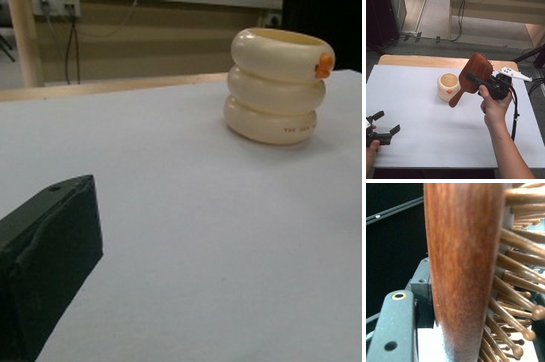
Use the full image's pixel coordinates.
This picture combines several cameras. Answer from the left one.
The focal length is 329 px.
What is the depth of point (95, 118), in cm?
35.2
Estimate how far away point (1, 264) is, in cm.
5.6
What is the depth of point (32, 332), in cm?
6.3
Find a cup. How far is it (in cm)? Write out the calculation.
Pixel: (278, 84)
Edge pixels: (228, 78), (323, 95)
Apparent size = √((323 - 228)² + (95 - 78)²) = 97 px
Real size ≈ 9.6 cm
Distance = focal length × real size / apparent size = 329 × 9.6 / 97 = 32.6 cm
